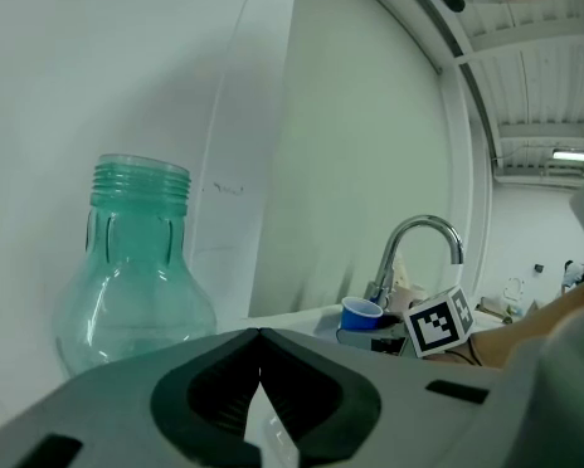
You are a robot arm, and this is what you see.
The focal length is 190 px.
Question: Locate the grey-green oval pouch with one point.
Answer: I don't see the grey-green oval pouch anywhere in the frame.

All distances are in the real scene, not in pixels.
Question: Estimate the distance that separates point (147, 93) and point (384, 77). Tell me briefly.
Answer: That's roughly 953 mm.

Question: Give a pixel on the bottle, and its distance along the optical axis in millimetres.
Answer: (137, 282), 85 mm

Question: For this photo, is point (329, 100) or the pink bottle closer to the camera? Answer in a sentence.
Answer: I can't tell, because I don't see any pink bottle.

Question: What distance is point (202, 121) from the camera at? Tell me briefly.
Answer: Roughly 207 mm from the viewpoint.

